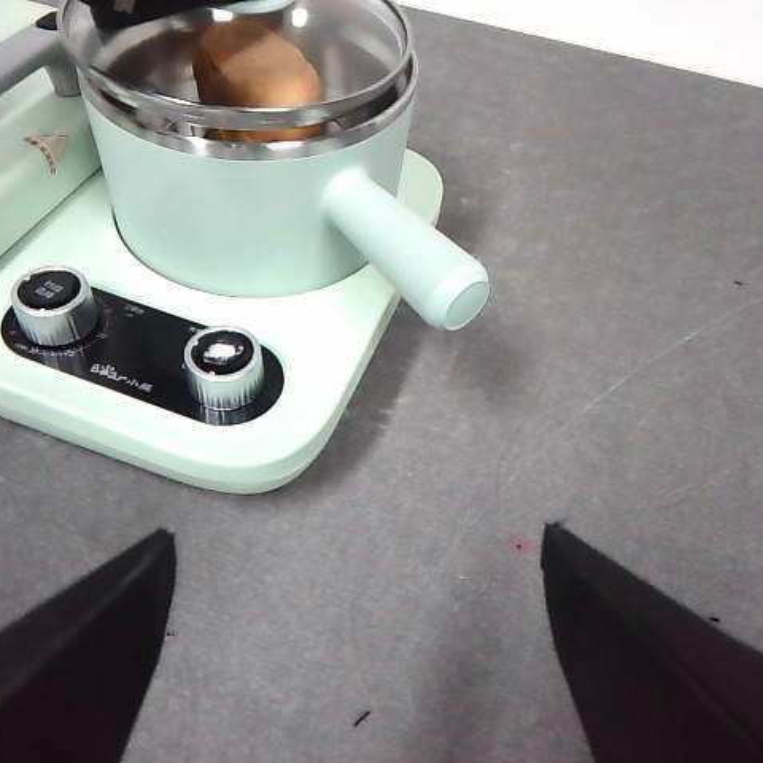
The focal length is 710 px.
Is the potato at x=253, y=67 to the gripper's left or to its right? Left
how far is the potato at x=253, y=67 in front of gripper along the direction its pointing ~26.5 centimeters
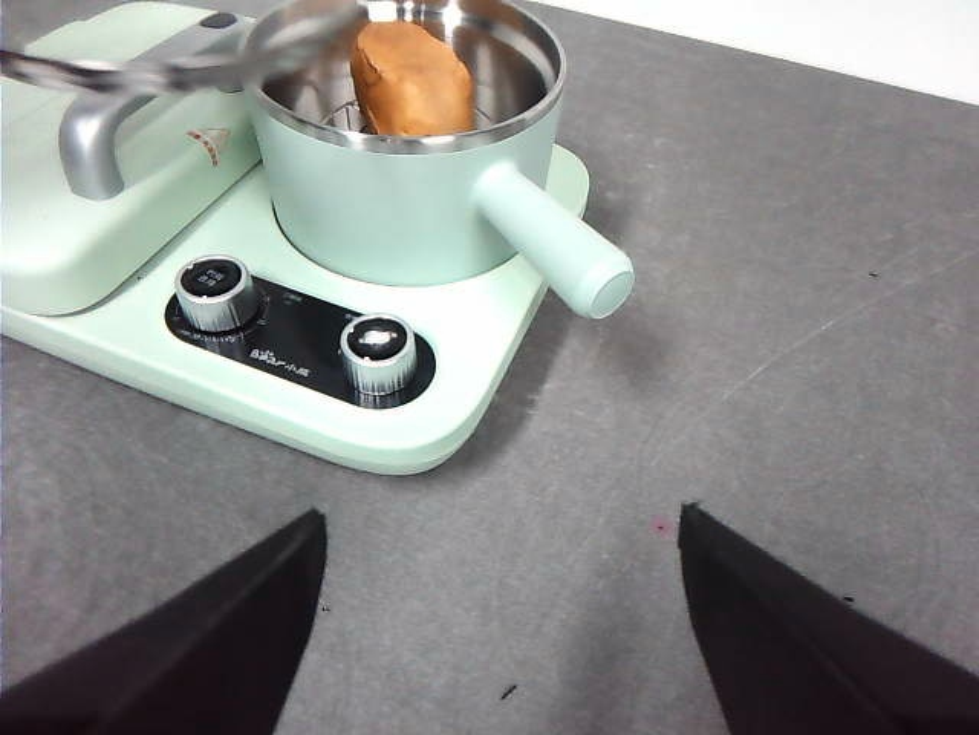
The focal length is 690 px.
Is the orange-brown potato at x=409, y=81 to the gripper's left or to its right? Left
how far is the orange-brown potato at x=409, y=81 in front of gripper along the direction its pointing ~26.0 centimeters
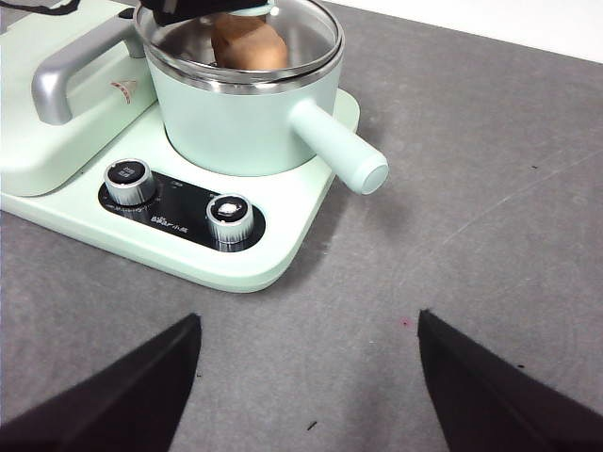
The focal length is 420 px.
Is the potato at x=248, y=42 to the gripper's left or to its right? Left
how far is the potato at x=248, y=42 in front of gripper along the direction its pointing ~26.3 centimeters
